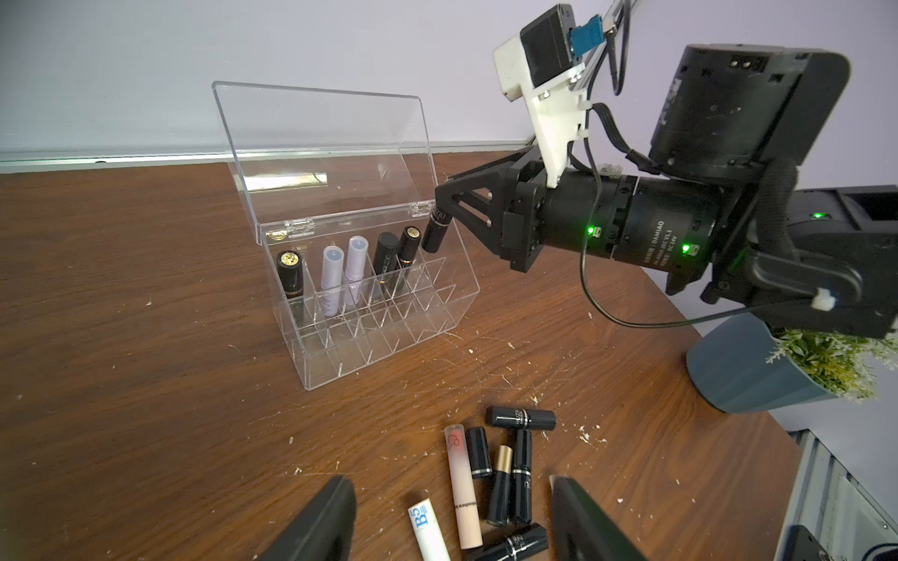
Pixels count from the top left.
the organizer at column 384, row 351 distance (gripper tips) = 23.4 centimeters
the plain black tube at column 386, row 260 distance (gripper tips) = 24.3 centimeters
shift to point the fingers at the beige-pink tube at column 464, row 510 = right 1.3 centimeters, down 17.4 centimeters
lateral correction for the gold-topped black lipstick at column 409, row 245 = left 4.0 centimeters
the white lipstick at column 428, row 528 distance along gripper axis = 8.4 centimeters
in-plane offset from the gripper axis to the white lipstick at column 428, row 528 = left 1.7 centimeters, down 16.8 centimeters
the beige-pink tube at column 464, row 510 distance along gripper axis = 10.0 centimeters
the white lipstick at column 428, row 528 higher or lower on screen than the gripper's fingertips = lower
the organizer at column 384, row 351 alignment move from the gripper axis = left 6.6 centimeters, down 9.6 centimeters
